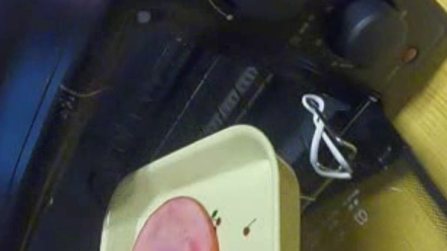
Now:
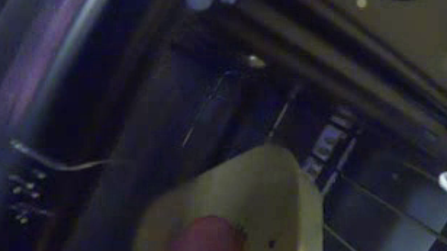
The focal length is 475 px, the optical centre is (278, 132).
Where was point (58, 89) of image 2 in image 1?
[82, 63]
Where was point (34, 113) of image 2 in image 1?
[71, 73]
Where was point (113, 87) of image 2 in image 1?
[106, 61]
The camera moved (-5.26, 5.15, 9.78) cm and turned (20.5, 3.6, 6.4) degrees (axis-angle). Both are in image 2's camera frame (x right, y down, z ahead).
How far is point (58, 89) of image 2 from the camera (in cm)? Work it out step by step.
Same point in image 1: (82, 63)
Lens distortion: too large to triangulate
Depth by eye ≈ 7.9 cm
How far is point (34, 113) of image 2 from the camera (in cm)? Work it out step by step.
Same point in image 1: (71, 73)
Lens distortion: too large to triangulate
Depth by eye ≈ 7.9 cm
